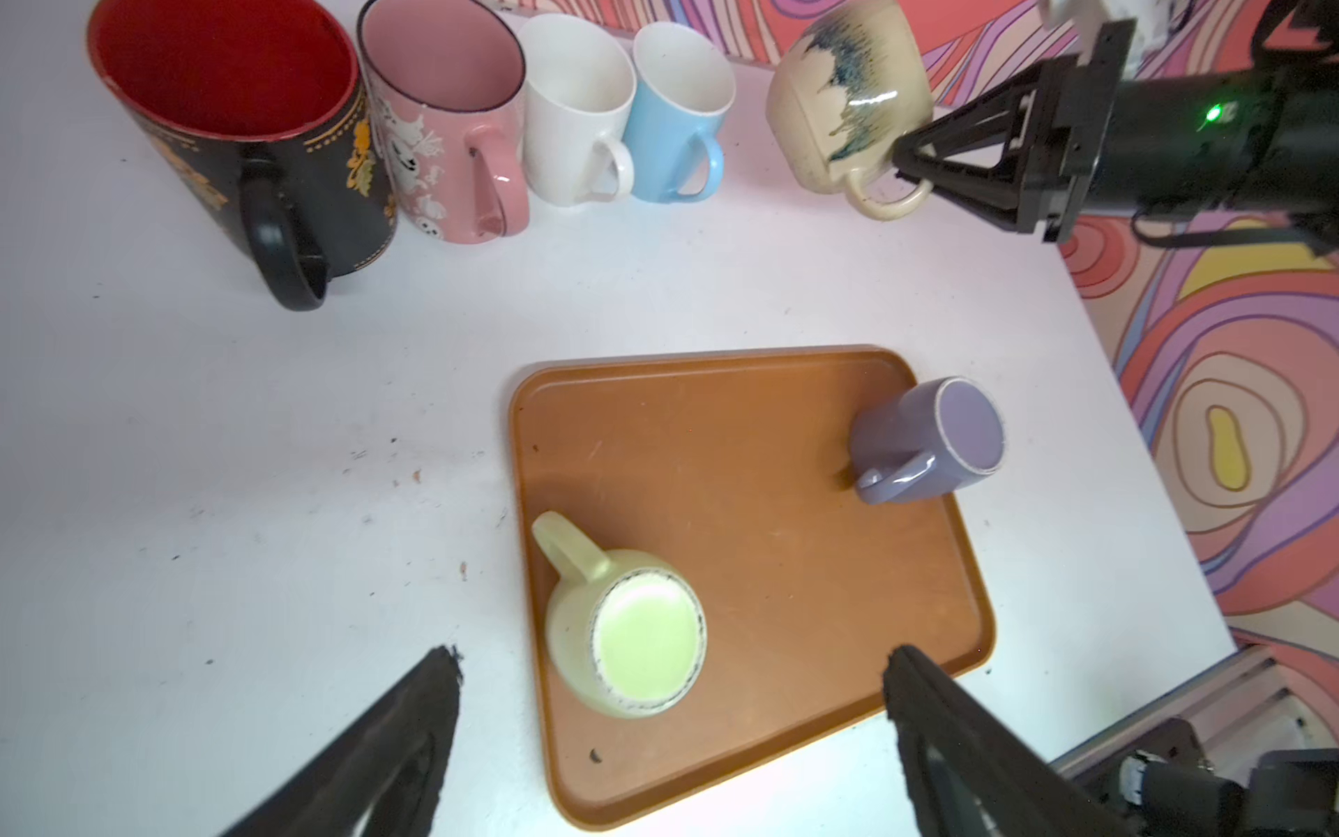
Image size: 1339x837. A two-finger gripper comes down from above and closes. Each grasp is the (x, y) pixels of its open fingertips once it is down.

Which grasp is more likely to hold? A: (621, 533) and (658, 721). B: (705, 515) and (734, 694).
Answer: A

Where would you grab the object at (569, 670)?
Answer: [[542, 616], [691, 576]]

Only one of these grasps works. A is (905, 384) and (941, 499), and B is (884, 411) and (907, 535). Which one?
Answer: A

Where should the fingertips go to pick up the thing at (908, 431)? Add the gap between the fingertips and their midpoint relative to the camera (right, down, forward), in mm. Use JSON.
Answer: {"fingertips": [[909, 383], [943, 499]], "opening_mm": 90, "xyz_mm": [202, 21, 374]}

